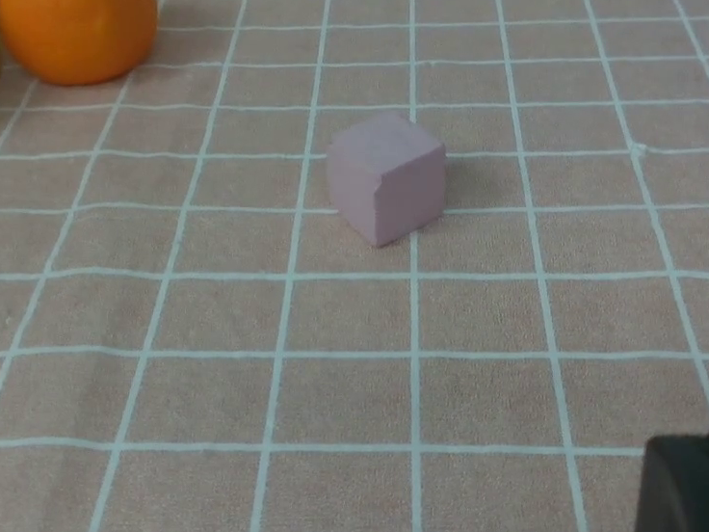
- which one closer to camera, the point at (x=554, y=165) or the point at (x=703, y=18)?
- The point at (x=554, y=165)
- How far is it from the point at (x=597, y=235) over to the point at (x=703, y=18)? Say it as you would aloud.
- Twenty centimetres
- Camera-to-point at (x=597, y=235) range? Say it as you would aloud.
- Thirty-six centimetres
- I need the actual distance from the point at (x=515, y=202) to the point at (x=462, y=253), not the on-screen one. Say it as you would aloud.
- Four centimetres
- Could you estimate how far the point at (x=515, y=202) is from the camera? Say it as you would aloud.
- Thirty-eight centimetres
- camera to the point at (x=198, y=515) distance pls
Say it as you would aloud.
- Twenty-seven centimetres
- How much distance separates the camera from the point at (x=462, y=253)? Say it as you would aloud.
- Thirty-five centimetres
